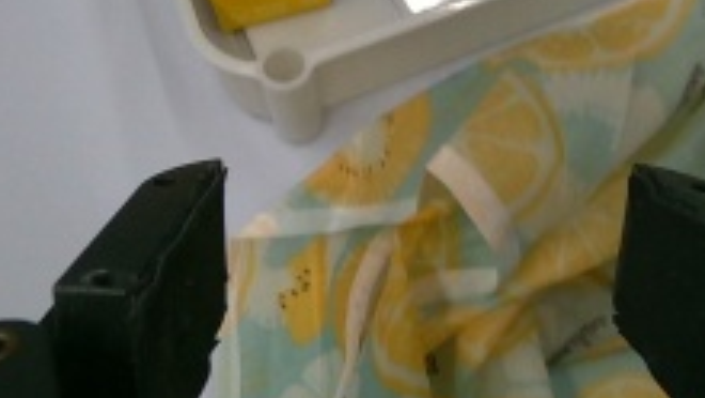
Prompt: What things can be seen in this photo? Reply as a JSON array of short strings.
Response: ["fruit-patterned fabric", "tray", "yellow object", "two gripper fingers", "pale surface"]

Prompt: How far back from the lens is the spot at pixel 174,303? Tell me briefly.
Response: It's 7.8 centimeters away.

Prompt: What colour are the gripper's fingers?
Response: The gripper's fingers are black.

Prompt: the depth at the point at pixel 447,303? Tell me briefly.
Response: That's 16.8 centimeters.

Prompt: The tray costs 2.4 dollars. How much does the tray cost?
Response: 2.4 dollars

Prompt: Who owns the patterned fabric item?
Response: I can't tell who owns it from the photo.

